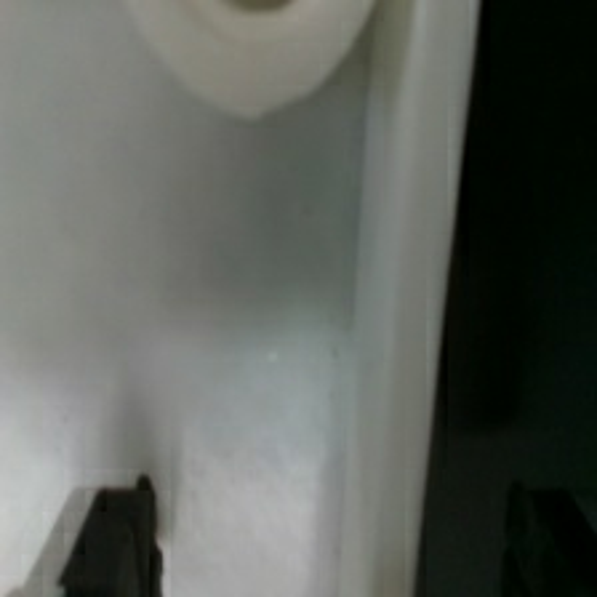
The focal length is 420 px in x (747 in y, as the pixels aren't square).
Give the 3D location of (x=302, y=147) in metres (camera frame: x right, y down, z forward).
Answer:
(0.000, -0.018, 0.094)

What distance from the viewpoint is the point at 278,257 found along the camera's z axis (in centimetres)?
9.9

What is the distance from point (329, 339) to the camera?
10.4cm

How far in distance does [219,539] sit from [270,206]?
0.177 feet

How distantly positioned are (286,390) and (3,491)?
0.074 meters

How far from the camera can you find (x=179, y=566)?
4.54 inches

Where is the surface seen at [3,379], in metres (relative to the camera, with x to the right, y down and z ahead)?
(-0.072, 0.012, 0.102)

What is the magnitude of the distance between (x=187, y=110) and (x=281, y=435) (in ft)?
0.165

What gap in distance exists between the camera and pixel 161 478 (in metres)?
0.110

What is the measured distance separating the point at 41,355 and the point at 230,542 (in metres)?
0.054

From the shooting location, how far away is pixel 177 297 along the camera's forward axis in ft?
0.329

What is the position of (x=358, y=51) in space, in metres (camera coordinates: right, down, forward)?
(0.012, -0.029, 0.091)

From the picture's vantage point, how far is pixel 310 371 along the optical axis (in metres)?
0.106

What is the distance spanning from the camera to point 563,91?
9.0cm

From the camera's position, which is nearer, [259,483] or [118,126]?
[118,126]

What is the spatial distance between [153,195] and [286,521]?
0.059 metres

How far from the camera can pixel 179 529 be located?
11.3 centimetres

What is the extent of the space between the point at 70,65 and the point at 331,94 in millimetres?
55

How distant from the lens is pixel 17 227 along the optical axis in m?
0.095
